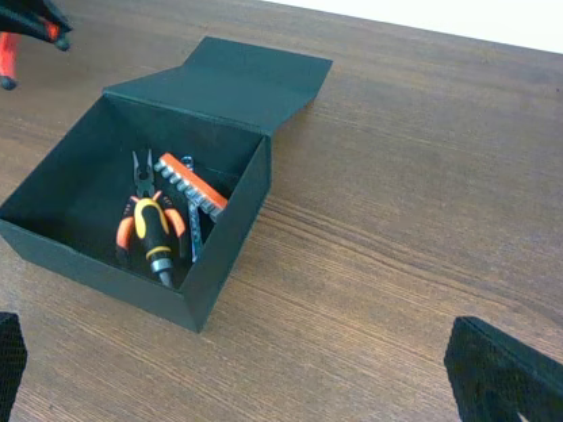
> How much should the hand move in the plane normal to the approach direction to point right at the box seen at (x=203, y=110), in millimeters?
35 millimeters left / 56 millimeters down
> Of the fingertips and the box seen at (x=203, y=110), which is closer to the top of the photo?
the box seen at (x=203, y=110)
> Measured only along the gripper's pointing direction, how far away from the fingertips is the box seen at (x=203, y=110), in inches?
roughly 14.8 inches
